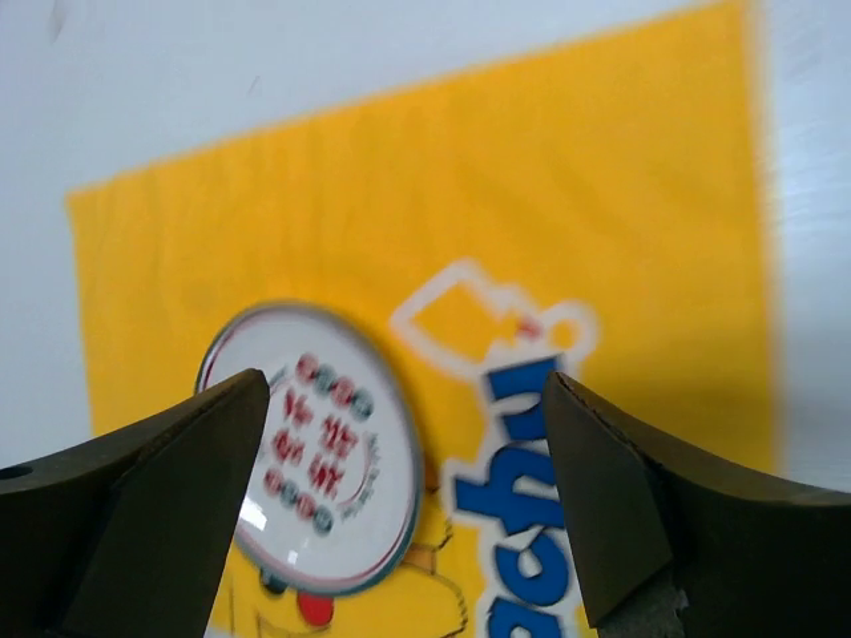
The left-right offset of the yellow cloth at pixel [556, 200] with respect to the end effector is 3 in to the right.
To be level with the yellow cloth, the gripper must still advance 5 in.
